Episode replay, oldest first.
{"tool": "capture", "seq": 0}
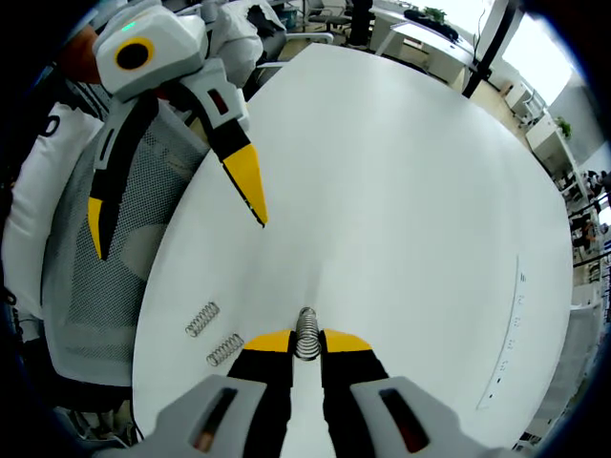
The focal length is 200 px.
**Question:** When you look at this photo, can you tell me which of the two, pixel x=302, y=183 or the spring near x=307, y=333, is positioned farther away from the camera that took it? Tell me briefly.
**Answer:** That would be pixel x=302, y=183.

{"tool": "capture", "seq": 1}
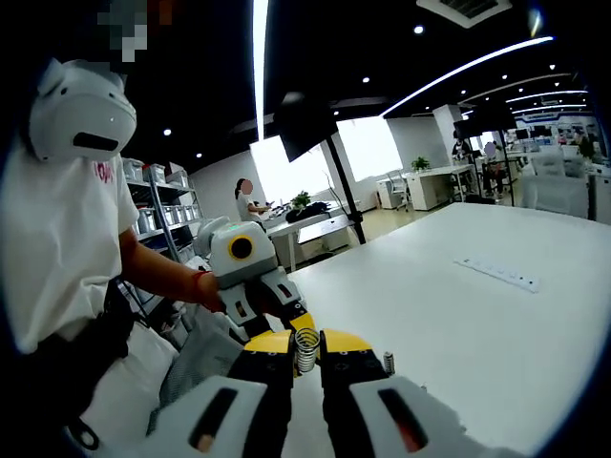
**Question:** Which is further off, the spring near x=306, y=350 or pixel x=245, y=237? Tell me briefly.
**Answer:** Farther: pixel x=245, y=237

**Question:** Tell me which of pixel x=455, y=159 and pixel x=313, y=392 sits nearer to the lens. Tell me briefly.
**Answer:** Pixel x=313, y=392 is closer.

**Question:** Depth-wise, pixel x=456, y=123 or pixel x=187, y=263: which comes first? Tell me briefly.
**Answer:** Looks like pixel x=187, y=263.

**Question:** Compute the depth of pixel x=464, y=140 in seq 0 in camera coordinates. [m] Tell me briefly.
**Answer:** Its depth is about 0.281 m.

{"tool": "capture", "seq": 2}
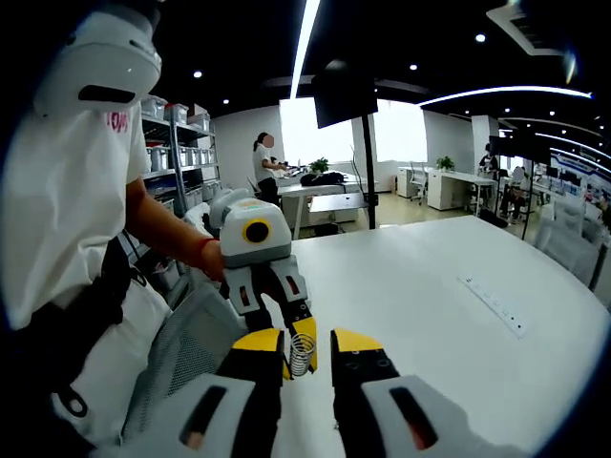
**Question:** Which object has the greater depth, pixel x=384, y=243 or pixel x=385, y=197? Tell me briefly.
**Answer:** Farther: pixel x=385, y=197

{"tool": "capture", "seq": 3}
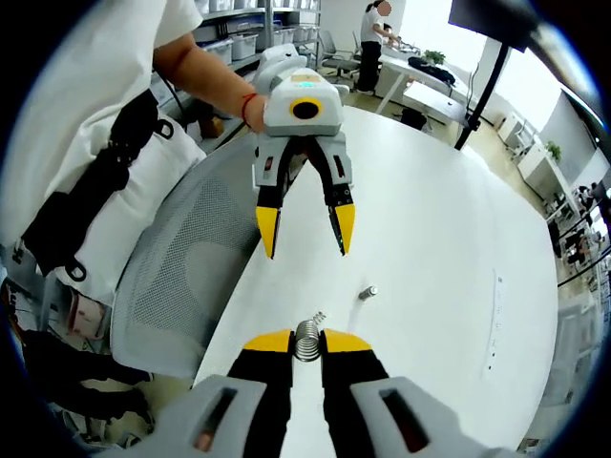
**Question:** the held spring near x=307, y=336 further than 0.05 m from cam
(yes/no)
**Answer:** yes

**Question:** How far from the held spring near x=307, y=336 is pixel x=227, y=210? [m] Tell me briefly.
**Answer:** Somewhere around 0.296 m.

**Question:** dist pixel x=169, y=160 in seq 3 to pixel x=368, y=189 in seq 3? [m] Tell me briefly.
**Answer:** That's roughly 0.396 m.

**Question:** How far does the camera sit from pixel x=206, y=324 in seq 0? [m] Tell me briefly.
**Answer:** Somewhere near 0.198 m.

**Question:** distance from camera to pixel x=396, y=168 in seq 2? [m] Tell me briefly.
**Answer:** Roughly 4.700 m.

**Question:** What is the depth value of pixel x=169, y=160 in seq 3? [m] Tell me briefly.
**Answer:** I'd estimate 0.215 m.

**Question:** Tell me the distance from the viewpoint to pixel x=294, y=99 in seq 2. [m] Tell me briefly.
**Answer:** Somewhere near 3.871 m.

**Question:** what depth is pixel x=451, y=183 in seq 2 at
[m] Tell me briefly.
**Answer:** 3.114 m or so.

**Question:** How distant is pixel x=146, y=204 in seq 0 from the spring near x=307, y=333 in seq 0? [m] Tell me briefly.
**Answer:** ~0.274 m

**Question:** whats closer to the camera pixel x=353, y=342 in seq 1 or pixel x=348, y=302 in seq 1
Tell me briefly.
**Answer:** Pixel x=353, y=342 in seq 1, by the look of it.

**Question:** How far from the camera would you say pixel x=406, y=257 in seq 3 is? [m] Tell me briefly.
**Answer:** It's roughly 0.365 m from the lens.

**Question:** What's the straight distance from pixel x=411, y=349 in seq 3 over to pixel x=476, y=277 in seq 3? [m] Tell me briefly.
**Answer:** Close to 0.244 m.

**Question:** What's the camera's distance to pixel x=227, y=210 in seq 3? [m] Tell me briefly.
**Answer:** 0.341 m or so.

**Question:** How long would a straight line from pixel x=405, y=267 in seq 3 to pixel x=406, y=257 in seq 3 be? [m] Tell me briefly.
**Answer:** 0.024 m or so.

